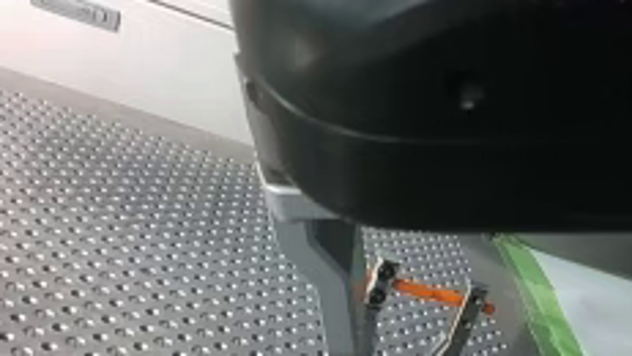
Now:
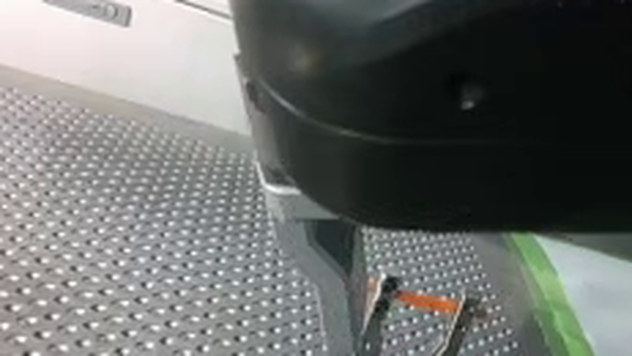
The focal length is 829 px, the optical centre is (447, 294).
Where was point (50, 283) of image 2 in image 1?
[20, 283]
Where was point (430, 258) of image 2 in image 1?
[423, 270]
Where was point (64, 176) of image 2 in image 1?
[42, 174]
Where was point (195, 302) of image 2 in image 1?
[174, 307]
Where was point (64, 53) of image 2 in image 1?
[50, 56]
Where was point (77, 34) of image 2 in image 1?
[65, 37]
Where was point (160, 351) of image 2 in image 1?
out of view
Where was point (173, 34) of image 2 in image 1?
[163, 39]
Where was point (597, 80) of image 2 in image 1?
on the gripper
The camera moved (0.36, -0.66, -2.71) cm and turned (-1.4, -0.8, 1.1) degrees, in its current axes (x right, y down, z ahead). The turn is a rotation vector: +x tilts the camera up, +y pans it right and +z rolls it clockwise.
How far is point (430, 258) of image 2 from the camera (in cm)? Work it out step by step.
In image 1: (423, 270)
Lens distortion: small
Without the rotation = (423, 270) rotated by (1.4, 0.8, -1.1) degrees = (434, 250)
Parallax in y = 250 − 258 = -8 px, too small to triangulate
Estimated depth ≈ 72.8 cm
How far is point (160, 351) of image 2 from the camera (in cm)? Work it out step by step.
In image 1: out of view, so can't triangulate
Estimated depth ≈ 45.8 cm
